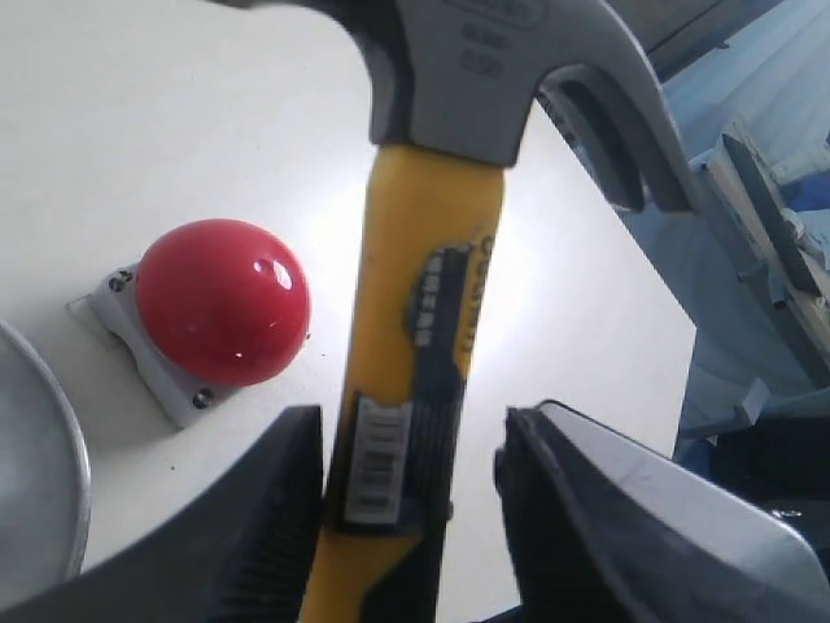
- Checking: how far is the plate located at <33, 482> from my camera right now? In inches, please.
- 10.1 inches from the camera.
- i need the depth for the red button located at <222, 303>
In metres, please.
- Depth: 0.292 metres.
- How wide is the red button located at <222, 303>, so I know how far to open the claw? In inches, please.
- It's about 3.7 inches across.
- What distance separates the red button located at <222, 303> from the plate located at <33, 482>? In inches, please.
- About 4.0 inches apart.
